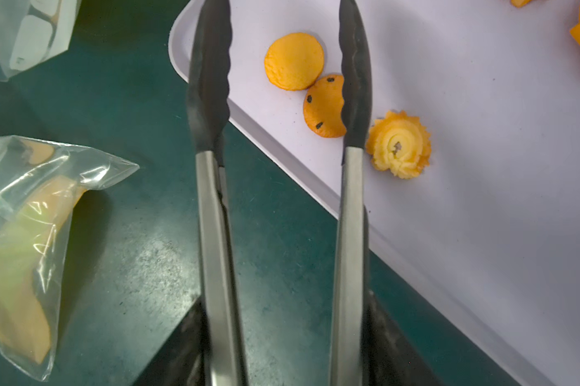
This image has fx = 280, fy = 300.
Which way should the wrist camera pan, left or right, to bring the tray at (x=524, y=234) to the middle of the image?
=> right
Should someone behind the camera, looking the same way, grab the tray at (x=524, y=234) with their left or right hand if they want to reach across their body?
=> left
